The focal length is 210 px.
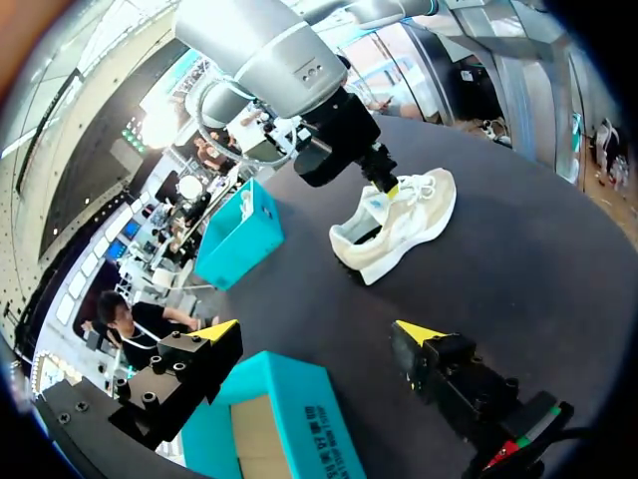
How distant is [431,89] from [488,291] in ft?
7.062

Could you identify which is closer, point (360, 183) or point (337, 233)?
point (337, 233)

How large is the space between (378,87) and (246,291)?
11.491ft

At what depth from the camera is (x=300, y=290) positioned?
1.589 feet

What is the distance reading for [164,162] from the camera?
14.443 ft

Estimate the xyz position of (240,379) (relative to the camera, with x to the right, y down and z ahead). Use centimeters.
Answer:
(-12.9, 22.8, 28.6)

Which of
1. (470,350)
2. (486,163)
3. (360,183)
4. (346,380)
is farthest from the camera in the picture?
(360,183)

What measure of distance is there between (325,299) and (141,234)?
6.099m

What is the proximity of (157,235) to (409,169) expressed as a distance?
5.741m

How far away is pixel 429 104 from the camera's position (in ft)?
5.153

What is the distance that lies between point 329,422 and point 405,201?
360 mm

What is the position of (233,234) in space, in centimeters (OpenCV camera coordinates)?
(-24.3, -3.0, 58.2)

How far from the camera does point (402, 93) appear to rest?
1.587 m

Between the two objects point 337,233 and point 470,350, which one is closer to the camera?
point 470,350

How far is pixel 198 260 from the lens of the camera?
0.664 metres

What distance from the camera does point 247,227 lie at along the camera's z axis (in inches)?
22.98

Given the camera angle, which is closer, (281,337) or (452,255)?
(452,255)

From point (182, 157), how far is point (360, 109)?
6.141 metres

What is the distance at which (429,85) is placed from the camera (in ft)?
4.568

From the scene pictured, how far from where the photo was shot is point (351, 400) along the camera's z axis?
266mm

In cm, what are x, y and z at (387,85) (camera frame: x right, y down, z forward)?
(104.8, -237.3, 236.3)

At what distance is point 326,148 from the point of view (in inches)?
8.87

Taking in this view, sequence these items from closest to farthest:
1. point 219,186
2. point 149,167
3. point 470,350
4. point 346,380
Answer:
1. point 470,350
2. point 346,380
3. point 219,186
4. point 149,167
